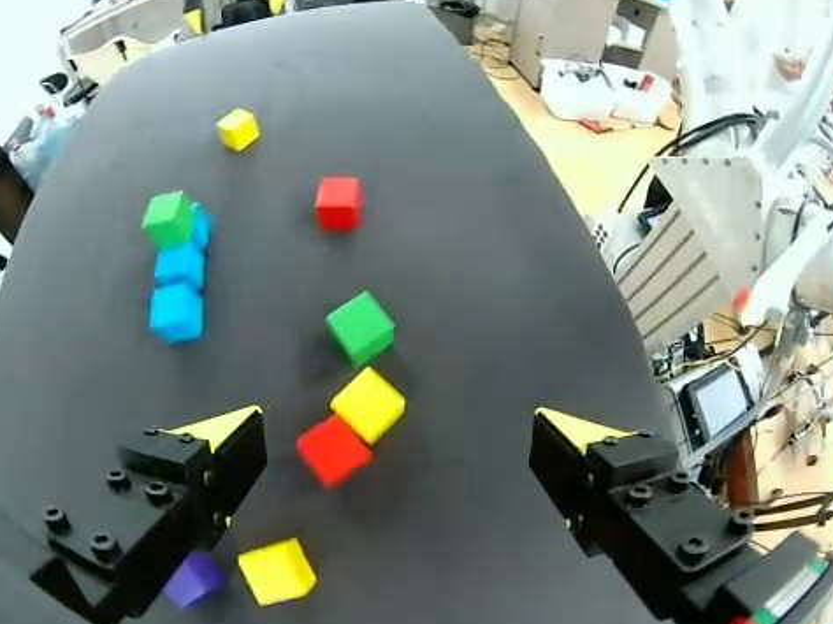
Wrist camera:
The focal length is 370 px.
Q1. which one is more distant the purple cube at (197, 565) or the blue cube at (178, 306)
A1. the blue cube

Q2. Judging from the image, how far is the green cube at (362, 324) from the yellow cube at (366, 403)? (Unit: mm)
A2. 49 mm

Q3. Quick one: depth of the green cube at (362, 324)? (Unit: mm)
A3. 223 mm

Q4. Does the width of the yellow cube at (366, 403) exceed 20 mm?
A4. yes

